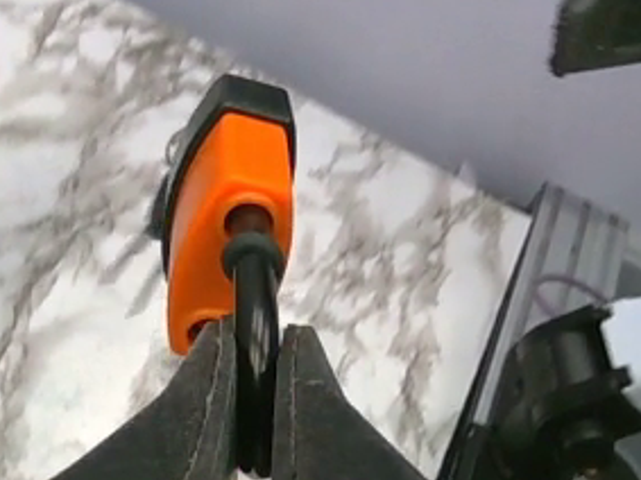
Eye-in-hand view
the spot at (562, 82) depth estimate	80 cm
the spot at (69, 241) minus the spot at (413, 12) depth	-13 cm
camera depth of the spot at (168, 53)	84 cm
